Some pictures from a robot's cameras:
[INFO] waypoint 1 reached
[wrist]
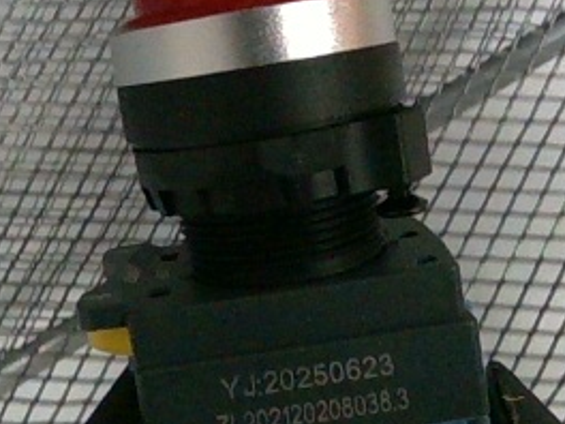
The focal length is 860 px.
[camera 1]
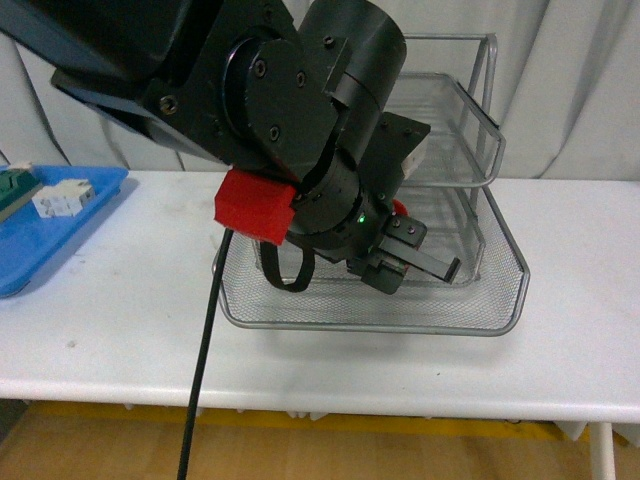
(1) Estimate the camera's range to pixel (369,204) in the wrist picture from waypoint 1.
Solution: 84mm
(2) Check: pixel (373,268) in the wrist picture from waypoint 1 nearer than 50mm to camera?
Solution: No
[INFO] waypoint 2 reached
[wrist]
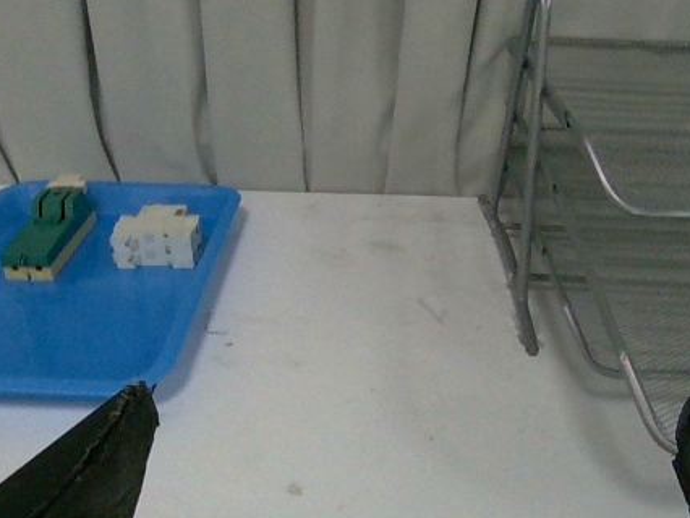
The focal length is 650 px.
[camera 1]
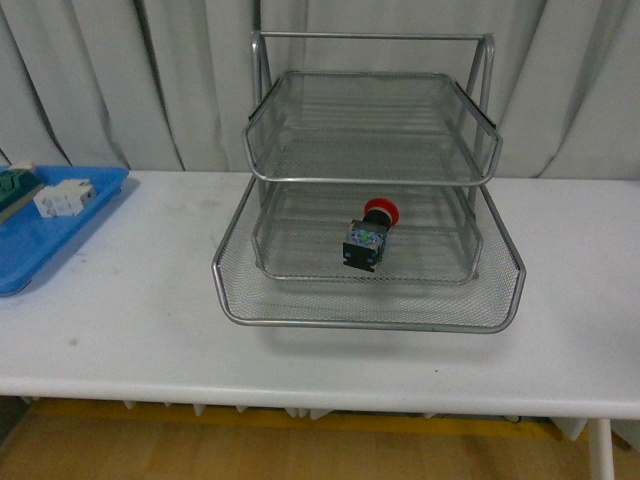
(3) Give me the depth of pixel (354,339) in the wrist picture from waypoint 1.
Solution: 81mm
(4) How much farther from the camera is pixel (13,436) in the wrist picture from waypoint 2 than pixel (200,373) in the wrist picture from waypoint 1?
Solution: 354mm
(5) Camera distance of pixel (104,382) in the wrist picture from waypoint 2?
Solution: 430mm
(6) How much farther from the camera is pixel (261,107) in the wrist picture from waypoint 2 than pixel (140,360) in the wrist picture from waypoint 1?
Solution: 603mm
